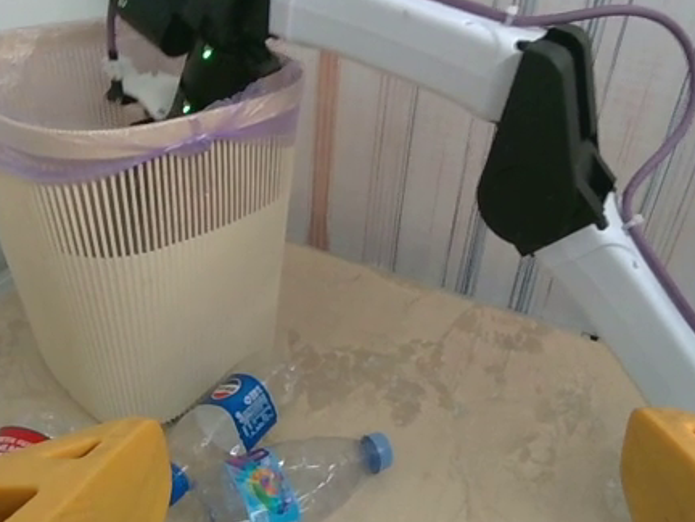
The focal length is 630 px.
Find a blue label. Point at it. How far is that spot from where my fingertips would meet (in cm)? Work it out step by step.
Where the fingertips would meet: at (389, 439), depth: about 9.4 cm
Blue label: at (271, 503), depth: about 45.9 cm
Forward = object depth - fingertip depth = 45.9 - 9.4 = 36.5 cm
Right of the fingertips: about -8.4 cm
Down from the fingertips: about 18.1 cm
Distance = sqrt(forward^2 + right^2 + down^2) = sqrt(36.5^2 + (-8.4)^2 + 18.1^2) = 41.6 cm
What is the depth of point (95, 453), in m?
0.078
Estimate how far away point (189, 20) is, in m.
0.450
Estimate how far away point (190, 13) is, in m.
0.445
